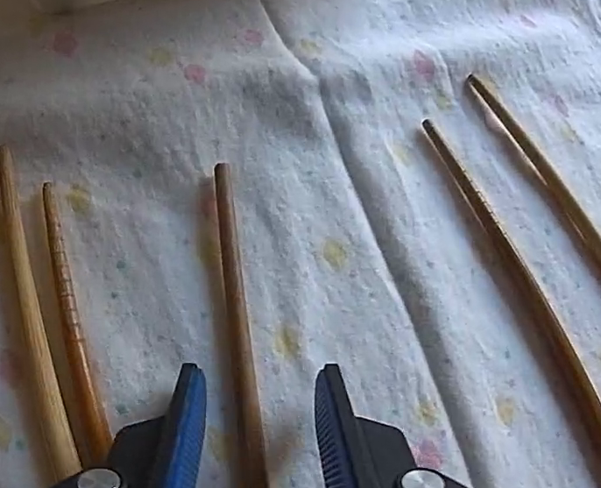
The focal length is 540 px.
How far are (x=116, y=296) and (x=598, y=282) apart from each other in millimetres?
157

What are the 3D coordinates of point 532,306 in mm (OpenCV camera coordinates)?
(74, 19, 160)

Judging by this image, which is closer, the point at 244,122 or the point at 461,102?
the point at 244,122

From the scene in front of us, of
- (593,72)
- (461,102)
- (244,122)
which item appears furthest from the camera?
(593,72)

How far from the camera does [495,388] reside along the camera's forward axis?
14.8cm

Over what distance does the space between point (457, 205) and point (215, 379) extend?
0.09m

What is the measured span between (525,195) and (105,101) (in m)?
0.14

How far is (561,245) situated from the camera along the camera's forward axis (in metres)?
0.17

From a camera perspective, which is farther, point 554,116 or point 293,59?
point 554,116

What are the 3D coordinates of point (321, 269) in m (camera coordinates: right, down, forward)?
(0.006, 0.007, 0.146)

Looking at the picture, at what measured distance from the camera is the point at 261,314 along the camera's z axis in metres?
0.14

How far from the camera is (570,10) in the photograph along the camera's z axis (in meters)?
0.22

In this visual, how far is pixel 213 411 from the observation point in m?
0.13

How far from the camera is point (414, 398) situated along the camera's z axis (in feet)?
0.46

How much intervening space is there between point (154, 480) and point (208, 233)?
0.08m

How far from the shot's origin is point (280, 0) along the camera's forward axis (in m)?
0.17

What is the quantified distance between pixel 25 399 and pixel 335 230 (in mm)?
94

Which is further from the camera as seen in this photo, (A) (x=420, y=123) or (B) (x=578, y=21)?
(B) (x=578, y=21)

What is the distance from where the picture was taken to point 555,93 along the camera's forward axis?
19.4cm

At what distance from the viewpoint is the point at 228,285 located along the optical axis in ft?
0.45

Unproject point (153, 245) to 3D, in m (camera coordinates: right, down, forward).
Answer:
(-0.038, 0.000, 0.136)

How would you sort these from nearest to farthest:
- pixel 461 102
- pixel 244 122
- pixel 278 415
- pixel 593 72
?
pixel 278 415 → pixel 244 122 → pixel 461 102 → pixel 593 72

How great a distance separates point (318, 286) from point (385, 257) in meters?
0.02
